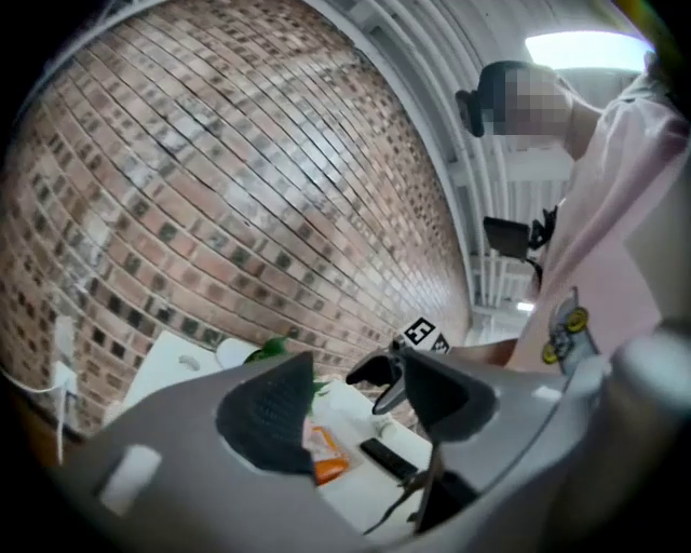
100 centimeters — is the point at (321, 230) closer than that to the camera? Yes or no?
Yes
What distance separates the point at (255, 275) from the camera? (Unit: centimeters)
The camera is 42.9 centimeters from the point at (255, 275).
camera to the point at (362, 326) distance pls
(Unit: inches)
Close to 29.4 inches.
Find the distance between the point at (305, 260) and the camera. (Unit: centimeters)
The depth is 52.4 centimeters.
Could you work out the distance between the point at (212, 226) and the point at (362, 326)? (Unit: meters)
It's about 0.691 meters.
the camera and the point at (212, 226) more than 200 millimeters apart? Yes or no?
Yes
